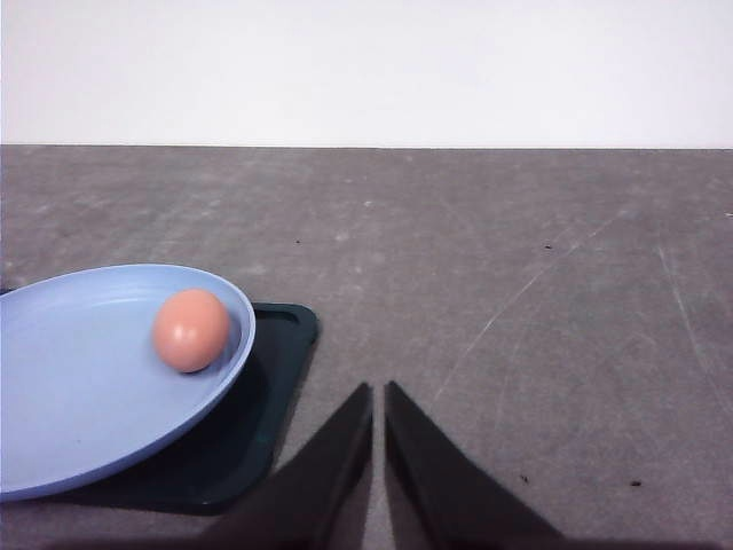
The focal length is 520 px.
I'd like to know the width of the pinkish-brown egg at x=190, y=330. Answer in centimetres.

about 4.5 cm

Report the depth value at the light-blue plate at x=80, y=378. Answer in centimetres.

about 31.1 cm

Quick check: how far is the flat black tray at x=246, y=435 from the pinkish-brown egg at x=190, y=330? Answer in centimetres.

about 6.7 cm

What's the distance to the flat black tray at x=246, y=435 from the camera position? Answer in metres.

about 0.276 m

